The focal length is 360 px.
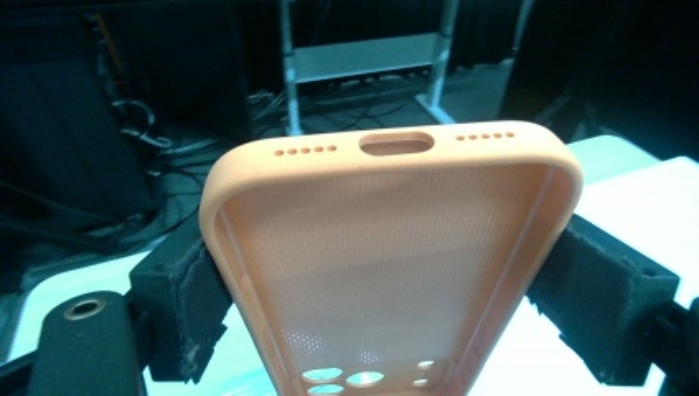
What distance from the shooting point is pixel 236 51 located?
115.1 centimetres

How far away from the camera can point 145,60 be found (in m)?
1.38

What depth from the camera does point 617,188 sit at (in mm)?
433

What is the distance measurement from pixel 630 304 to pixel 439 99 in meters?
1.84

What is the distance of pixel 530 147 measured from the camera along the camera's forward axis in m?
0.06

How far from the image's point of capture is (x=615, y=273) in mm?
63

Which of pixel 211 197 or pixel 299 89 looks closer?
pixel 211 197

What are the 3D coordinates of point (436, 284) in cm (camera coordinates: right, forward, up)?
(2.3, 9.2, -2.3)

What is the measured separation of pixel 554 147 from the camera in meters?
0.06

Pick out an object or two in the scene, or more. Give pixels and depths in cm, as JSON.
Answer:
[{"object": "case", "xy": [388, 264], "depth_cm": 8.5}]

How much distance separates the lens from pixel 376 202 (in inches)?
2.77

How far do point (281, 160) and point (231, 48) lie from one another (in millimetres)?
1244

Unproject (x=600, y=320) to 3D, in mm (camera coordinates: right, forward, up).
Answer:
(48, 67, -23)

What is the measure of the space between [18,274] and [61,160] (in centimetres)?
40.7

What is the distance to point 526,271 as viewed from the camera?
3.25 inches

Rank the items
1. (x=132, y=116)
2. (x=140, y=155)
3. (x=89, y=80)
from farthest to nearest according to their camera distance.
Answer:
(x=132, y=116)
(x=140, y=155)
(x=89, y=80)

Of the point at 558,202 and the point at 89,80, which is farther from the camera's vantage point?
the point at 89,80

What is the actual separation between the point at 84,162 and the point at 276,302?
1230mm
